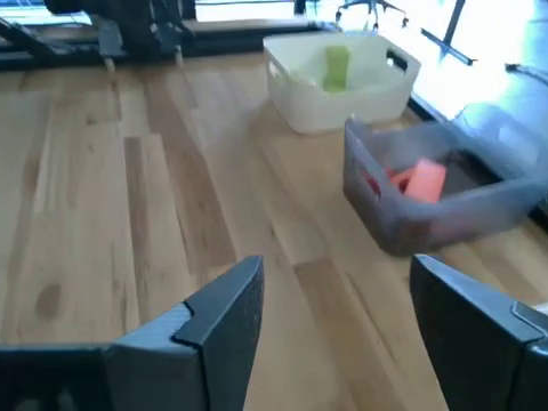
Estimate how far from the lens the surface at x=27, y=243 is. 14.0 inches.
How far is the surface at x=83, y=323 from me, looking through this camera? 11.8 inches.
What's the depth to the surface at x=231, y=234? 14.6 inches.
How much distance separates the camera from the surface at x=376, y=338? 11.7 inches.
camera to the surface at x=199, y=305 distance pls 2.9 inches.
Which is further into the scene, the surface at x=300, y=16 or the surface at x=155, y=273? The surface at x=300, y=16.
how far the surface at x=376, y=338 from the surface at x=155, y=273 7.8 inches.
